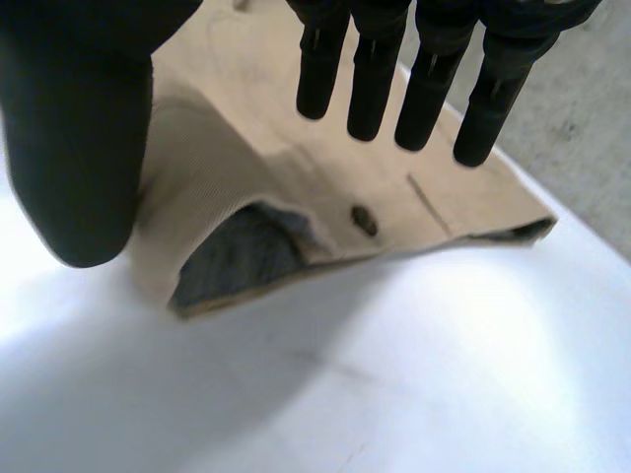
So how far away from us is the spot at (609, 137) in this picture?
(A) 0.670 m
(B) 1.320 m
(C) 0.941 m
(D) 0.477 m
D
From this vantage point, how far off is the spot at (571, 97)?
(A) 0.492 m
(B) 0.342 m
A
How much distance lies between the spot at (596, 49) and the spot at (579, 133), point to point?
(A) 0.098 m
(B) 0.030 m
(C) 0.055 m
A
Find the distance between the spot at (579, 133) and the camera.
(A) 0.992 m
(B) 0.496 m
B
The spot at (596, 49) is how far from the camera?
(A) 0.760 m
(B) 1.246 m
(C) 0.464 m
C
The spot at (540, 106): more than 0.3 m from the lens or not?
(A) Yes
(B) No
A
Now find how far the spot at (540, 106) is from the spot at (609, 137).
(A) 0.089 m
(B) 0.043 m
A
